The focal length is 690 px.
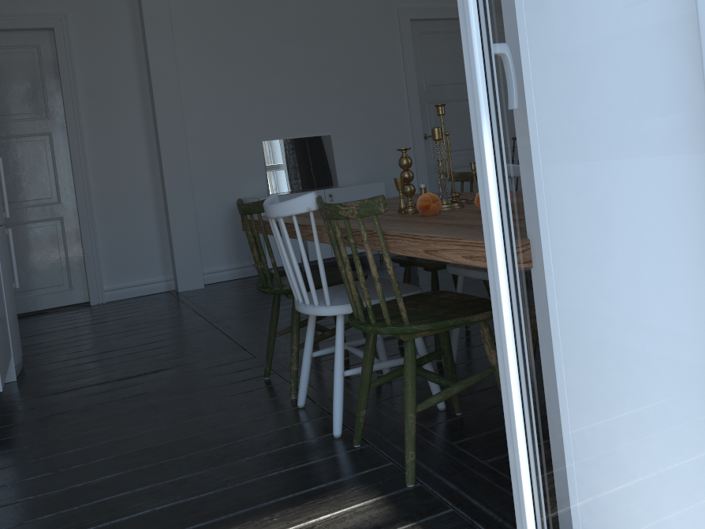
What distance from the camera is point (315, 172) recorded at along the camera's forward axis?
667cm

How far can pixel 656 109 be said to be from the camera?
15113 mm

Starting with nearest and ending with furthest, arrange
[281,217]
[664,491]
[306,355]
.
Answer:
[281,217], [306,355], [664,491]

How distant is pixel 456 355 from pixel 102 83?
4.22 meters

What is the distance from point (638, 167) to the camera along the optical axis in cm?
1525

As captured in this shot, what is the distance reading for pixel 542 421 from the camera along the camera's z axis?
14.1 m

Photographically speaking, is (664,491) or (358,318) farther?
(664,491)

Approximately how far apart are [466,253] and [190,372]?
2.24m

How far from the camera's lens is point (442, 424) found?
2442 mm

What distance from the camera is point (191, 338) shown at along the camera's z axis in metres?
4.25

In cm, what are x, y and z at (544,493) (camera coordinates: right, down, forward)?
(361, 426, 1354)

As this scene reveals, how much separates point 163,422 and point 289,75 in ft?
14.5

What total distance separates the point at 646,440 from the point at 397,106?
1066 centimetres

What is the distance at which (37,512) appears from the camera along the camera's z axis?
2.18 metres

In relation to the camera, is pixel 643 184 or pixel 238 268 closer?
pixel 238 268

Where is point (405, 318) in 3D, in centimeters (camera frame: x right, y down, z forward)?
(15, 15, 201)

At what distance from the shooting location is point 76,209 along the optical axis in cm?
595

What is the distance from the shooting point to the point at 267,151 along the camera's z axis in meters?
6.49

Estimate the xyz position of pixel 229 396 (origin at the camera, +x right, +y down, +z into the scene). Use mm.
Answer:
(-523, 557, 3040)

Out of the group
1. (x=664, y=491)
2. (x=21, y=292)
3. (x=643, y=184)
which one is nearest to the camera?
(x=21, y=292)

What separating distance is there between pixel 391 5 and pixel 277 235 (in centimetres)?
511

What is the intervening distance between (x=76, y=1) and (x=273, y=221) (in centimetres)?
436

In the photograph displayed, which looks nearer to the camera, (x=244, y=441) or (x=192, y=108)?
(x=244, y=441)
